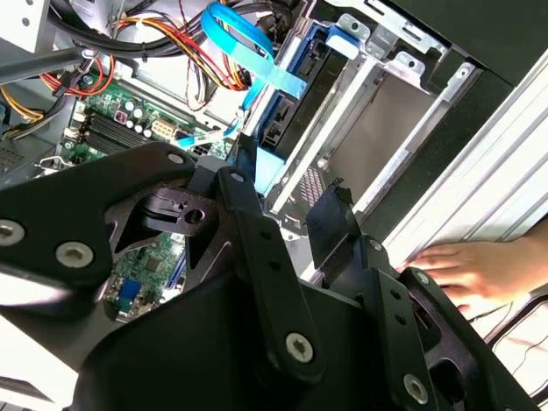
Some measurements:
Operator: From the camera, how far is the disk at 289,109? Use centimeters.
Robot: The disk at 289,109 lies at roughly 19.4 centimeters from the camera.
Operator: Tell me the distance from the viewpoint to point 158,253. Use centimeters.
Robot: Point 158,253 appears at a camera distance of 41.3 centimeters.
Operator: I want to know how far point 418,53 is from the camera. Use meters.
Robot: Looking through the camera, point 418,53 is about 0.174 meters away.
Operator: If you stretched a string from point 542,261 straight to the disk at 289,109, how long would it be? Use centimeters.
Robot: In the real scene, point 542,261 and the disk at 289,109 are separated by 38.7 centimeters, point to point.
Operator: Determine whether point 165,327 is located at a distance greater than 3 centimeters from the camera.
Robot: Yes.
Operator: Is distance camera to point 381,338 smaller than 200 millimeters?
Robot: Yes.
